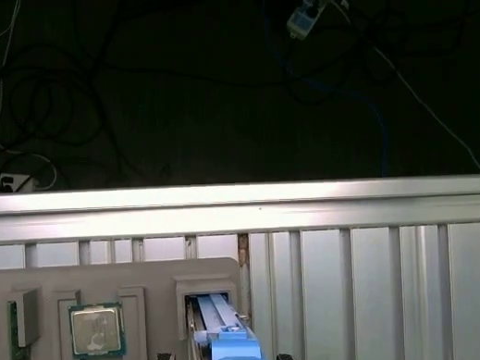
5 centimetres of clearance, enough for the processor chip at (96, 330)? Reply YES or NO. YES
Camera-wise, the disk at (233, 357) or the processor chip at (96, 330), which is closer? The disk
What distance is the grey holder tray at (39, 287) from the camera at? 26.1 centimetres
